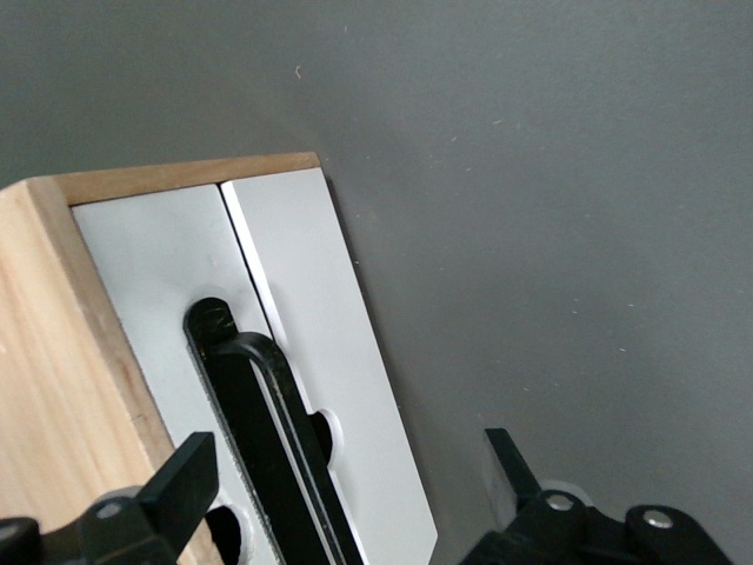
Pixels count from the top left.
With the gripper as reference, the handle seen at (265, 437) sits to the left.
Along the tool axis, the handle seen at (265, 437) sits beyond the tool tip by 0.064m.
